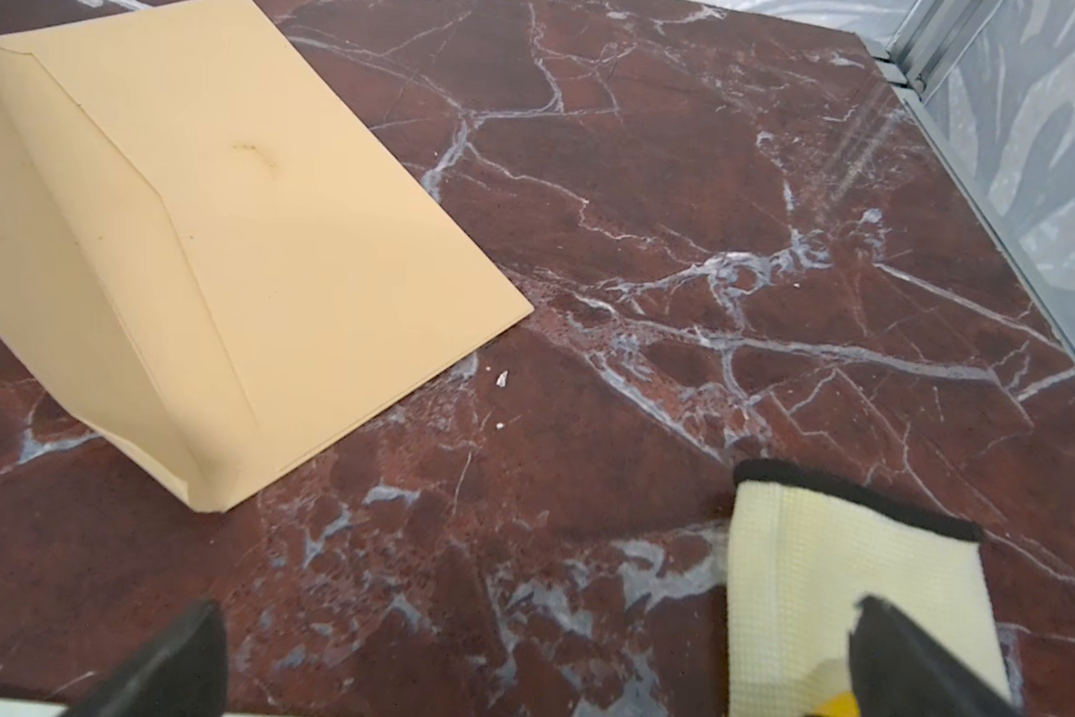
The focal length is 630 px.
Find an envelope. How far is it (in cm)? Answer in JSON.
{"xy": [199, 250], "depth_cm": 20.8}
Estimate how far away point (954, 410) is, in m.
0.235
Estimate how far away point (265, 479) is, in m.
0.168
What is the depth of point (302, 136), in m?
0.254
